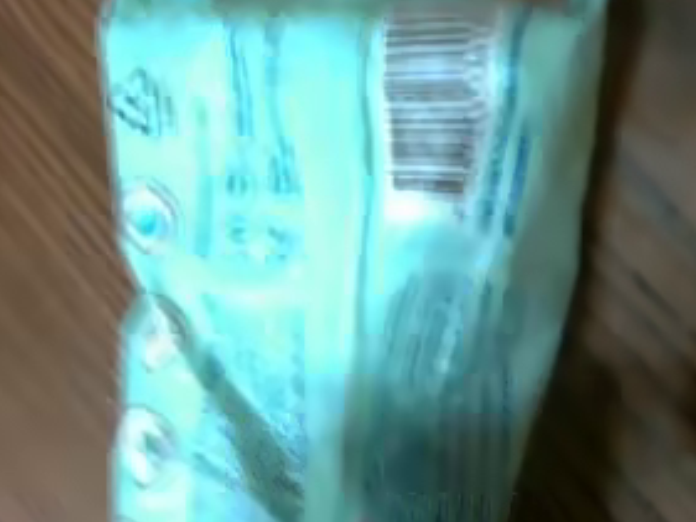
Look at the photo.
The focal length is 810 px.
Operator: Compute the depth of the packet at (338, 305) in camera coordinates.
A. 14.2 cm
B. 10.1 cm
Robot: B. 10.1 cm
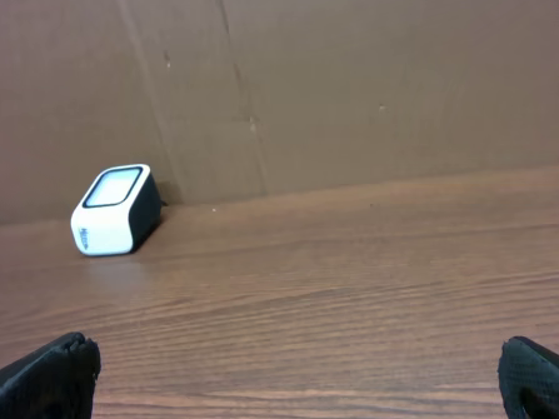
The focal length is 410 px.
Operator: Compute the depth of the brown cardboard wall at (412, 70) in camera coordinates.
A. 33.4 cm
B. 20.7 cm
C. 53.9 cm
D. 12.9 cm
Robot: C. 53.9 cm
